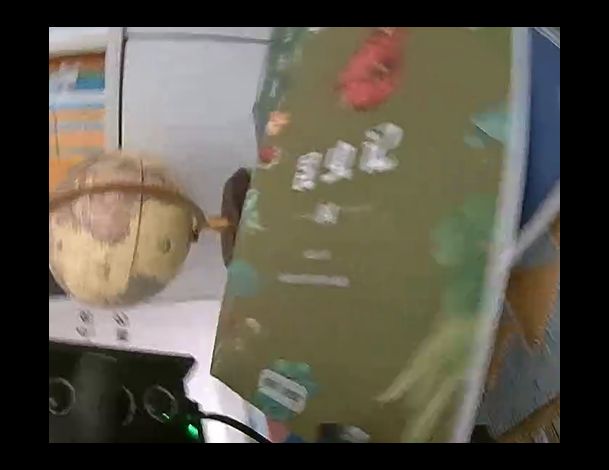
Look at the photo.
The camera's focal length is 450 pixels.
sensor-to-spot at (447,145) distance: 0.128 m
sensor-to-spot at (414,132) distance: 0.141 m
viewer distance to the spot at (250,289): 0.204 m
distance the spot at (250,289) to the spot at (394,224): 0.089 m
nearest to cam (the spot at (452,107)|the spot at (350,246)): The spot at (452,107)
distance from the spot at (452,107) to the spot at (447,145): 0.014 m
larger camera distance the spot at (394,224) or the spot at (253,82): The spot at (253,82)
